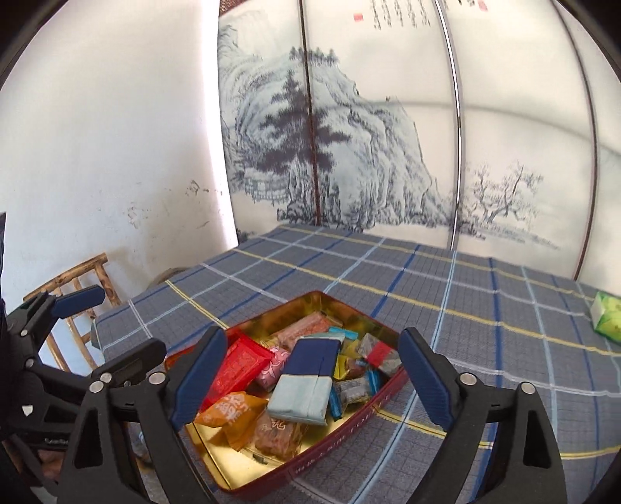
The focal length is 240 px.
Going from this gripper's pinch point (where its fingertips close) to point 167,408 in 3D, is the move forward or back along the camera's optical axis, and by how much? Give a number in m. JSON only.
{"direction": "back", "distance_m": 0.072}

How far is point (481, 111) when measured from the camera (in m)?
0.458

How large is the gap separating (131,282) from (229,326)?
834 millimetres

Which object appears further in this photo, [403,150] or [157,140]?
[157,140]

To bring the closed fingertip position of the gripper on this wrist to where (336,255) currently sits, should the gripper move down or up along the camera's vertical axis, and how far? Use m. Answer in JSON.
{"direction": "up", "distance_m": 0.055}

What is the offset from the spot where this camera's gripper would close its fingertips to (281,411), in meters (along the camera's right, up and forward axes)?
(-0.027, -0.096, 0.054)

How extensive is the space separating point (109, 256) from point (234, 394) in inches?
37.72

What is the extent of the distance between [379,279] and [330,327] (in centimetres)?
19.0

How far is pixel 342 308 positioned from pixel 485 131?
26.21 inches

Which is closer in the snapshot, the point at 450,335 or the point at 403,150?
the point at 450,335

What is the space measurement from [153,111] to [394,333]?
3.863ft

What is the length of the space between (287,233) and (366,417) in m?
0.626

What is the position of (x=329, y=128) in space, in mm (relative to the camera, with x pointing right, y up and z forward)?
(64, 462, 730)

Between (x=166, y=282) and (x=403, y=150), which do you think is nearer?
(x=166, y=282)

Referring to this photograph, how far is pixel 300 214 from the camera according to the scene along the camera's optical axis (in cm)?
94.3

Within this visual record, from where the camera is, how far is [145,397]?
0.184ft

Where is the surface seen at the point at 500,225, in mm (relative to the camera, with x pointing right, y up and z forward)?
(577, 115, 556)

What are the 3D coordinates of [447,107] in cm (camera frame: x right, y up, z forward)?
(40.7, 46.5, 51.3)

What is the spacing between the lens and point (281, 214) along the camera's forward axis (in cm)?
99.2

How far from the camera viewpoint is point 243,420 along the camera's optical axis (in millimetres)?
184

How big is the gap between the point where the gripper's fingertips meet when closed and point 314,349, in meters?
0.141

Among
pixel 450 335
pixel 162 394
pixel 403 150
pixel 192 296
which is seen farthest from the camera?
pixel 403 150

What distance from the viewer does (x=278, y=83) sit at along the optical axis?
0.725 meters

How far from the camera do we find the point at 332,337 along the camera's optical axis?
27.4cm

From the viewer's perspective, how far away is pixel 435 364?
79 mm

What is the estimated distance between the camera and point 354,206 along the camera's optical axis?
0.816 metres

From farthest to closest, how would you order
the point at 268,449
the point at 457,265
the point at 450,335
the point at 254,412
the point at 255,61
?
the point at 255,61, the point at 457,265, the point at 450,335, the point at 254,412, the point at 268,449
